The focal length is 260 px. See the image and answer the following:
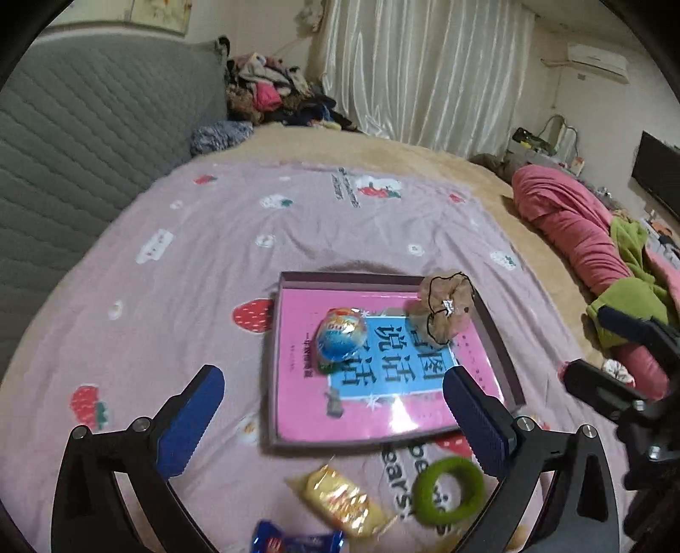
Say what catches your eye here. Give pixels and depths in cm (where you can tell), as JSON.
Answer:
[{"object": "blue wrapper", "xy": [293, 543]}, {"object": "shallow tray", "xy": [492, 332], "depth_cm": 33.8}, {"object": "yellow snack pack", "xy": [340, 500], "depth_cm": 17.5}, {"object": "pink book", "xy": [298, 404], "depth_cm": 25.9}, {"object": "blue egg-shaped toy", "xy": [342, 334], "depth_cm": 27.8}, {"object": "tan scrunchie", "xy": [446, 309], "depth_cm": 33.4}]

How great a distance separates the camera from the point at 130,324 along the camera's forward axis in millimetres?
275

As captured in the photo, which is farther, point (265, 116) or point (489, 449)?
point (265, 116)

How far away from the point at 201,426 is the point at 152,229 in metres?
0.494

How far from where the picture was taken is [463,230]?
568mm

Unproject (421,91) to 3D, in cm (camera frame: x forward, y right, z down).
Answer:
(185.2, 81.0, -189.1)

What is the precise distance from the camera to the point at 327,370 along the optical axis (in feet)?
0.964

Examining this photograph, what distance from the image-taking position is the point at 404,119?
203.4 centimetres

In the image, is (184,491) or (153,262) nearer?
(184,491)

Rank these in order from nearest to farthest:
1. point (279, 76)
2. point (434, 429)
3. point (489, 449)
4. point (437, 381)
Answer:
point (489, 449) → point (434, 429) → point (437, 381) → point (279, 76)

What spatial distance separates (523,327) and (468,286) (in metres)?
0.169

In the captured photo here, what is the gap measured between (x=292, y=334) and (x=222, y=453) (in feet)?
0.547

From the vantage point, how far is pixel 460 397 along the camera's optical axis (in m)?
0.093

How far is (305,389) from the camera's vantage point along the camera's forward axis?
0.897 ft

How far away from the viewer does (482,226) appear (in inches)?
24.15

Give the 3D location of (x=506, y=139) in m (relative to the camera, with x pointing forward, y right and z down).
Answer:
(2.195, 1.982, -1.769)

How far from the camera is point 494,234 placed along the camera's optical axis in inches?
23.45

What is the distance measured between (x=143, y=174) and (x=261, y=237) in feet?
1.823
